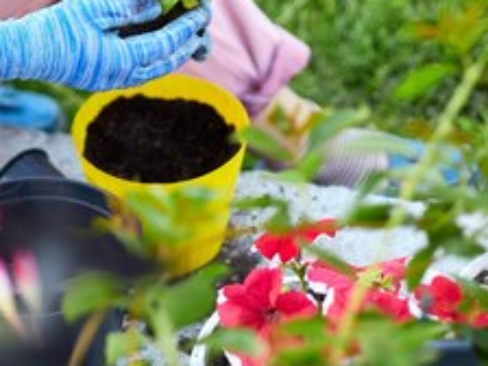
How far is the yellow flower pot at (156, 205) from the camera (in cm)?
229.2
